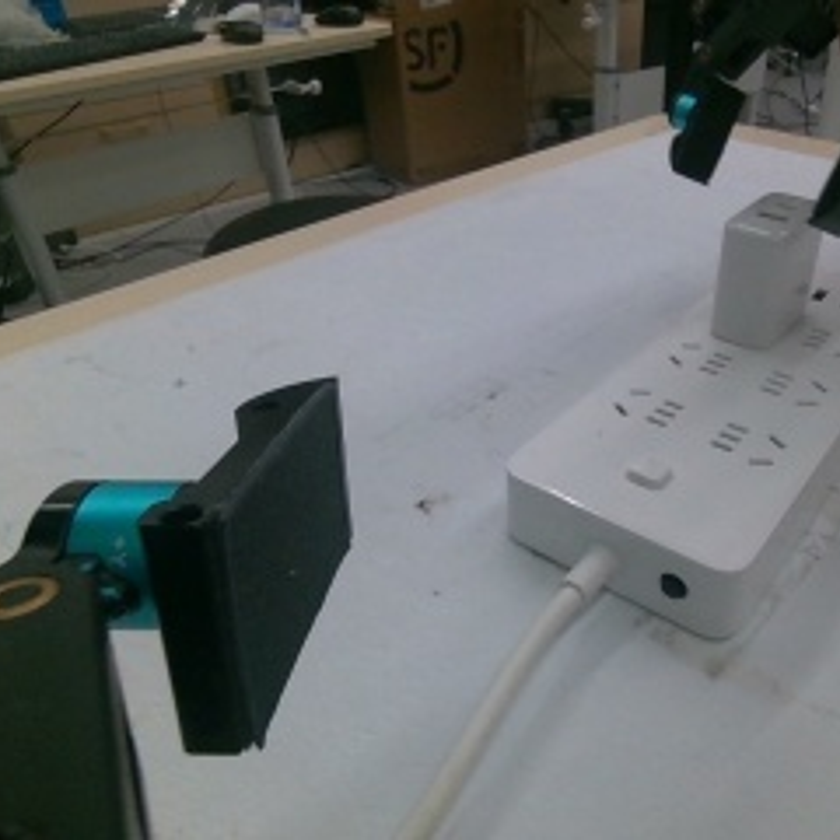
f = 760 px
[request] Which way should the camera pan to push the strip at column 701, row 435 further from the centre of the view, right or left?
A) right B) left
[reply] B
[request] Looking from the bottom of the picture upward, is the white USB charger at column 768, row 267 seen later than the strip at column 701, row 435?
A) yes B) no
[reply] A
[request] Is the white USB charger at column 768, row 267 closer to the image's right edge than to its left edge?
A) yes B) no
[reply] A
